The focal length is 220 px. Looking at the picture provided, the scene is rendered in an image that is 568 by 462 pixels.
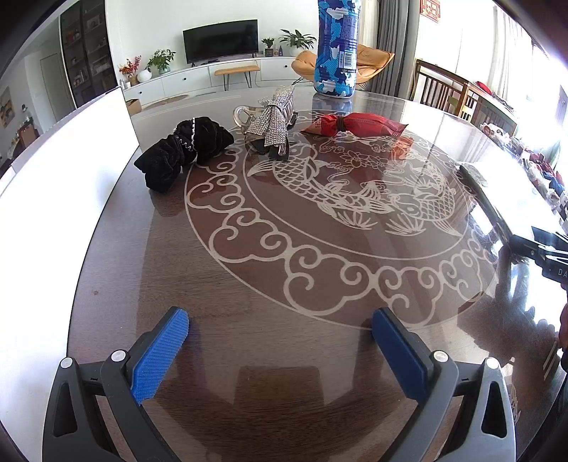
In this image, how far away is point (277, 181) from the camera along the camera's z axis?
184 mm

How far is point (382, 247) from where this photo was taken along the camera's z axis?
142 millimetres

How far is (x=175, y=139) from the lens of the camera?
167 mm

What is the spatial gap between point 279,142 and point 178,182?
102 millimetres

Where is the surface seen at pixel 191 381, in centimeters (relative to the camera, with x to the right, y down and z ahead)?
(-4.6, 7.1, 9.3)

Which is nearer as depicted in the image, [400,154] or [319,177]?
[319,177]

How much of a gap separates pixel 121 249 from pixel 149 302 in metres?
0.06

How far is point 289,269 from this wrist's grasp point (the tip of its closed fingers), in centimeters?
2.2

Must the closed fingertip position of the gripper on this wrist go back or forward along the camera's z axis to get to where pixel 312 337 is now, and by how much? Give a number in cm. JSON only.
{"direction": "back", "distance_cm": 2.2}

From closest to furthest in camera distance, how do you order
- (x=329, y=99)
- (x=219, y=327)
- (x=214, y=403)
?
(x=214, y=403) < (x=219, y=327) < (x=329, y=99)

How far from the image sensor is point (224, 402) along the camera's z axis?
8.7cm

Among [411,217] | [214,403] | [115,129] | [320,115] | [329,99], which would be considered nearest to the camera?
[214,403]

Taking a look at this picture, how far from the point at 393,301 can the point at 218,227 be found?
12.8 centimetres

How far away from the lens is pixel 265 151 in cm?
21.0

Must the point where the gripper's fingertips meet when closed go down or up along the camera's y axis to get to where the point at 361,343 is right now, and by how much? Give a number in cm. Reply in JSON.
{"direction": "down", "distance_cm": 1.8}

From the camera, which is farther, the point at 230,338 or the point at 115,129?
the point at 115,129

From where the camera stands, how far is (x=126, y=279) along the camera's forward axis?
0.416 feet

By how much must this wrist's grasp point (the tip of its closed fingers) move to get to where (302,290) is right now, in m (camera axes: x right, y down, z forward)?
(0.015, -0.009, -0.006)

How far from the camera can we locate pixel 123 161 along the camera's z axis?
0.688 ft

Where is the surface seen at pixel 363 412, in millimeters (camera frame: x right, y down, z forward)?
(44, 85, 82)

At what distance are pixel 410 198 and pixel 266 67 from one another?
2.70 meters

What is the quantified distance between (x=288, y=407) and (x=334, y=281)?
7.7cm

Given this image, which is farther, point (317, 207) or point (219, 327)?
point (317, 207)

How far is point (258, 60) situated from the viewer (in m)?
1.84

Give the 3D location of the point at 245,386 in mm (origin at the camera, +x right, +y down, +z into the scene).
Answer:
(-16, 70, 93)

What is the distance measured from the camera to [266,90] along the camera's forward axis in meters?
0.38

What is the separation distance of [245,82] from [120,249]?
2697mm
